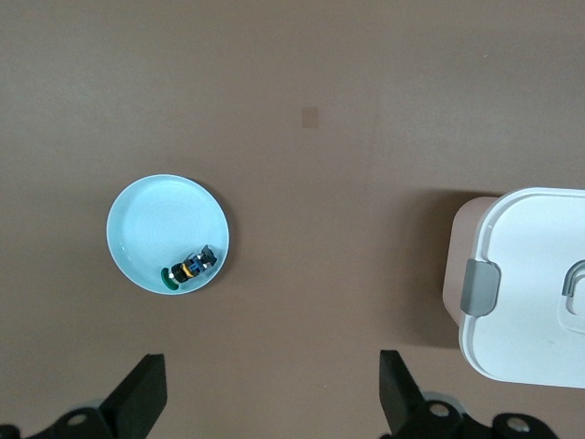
- the blue plate @ (158, 223) range from camera: 556mm
- the spot at (180, 79) vs the spot at (538, 343) nearer camera: The spot at (538, 343)
- camera range to the spot at (36, 317): 588mm
- estimated 3D distance, the spot at (538, 343) to the blue plate @ (158, 223): 533mm
- viewer distance to the spot at (576, 100): 517mm
- range to the spot at (475, 159): 533mm
